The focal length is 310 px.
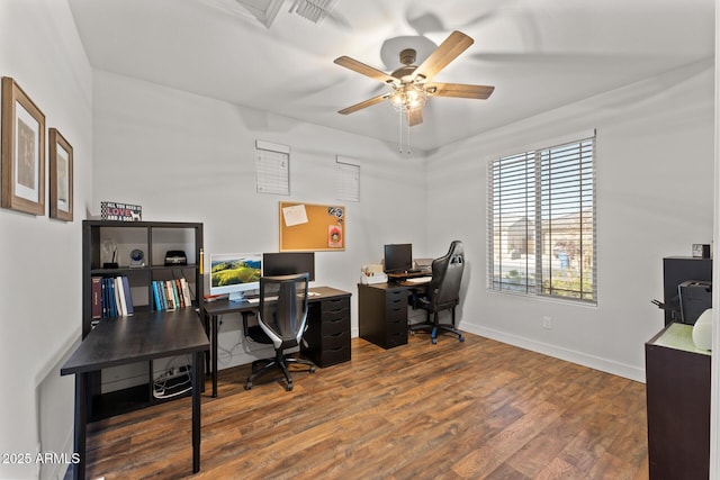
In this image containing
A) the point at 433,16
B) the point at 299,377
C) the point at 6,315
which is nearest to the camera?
the point at 6,315

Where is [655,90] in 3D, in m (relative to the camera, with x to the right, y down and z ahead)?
(2.55, -1.29, 2.68)

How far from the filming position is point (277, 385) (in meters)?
2.74

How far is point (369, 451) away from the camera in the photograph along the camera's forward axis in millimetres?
1887

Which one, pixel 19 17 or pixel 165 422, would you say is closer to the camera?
pixel 19 17

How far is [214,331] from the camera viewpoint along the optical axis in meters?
2.66

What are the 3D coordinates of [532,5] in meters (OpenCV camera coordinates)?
(1.01, -1.37, 1.81)

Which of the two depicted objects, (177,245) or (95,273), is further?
(177,245)

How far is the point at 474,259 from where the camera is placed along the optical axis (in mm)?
4160

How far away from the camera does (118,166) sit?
2596 mm

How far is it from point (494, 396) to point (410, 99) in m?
2.46

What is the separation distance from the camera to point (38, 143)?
4.44 ft

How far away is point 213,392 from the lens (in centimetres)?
253

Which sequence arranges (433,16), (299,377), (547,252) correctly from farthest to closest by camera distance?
(547,252) > (299,377) > (433,16)

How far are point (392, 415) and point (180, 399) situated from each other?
5.58 ft

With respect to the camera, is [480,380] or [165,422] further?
[480,380]

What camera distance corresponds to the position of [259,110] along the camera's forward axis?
3305 mm

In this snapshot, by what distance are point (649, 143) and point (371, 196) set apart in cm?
283

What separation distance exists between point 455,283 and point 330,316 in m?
1.72

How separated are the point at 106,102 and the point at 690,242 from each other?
4.87 meters

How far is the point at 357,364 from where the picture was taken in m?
3.16

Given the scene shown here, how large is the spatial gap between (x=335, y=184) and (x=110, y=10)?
246 centimetres

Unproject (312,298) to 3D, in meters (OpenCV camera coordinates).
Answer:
(-0.47, 0.58, 3.06)
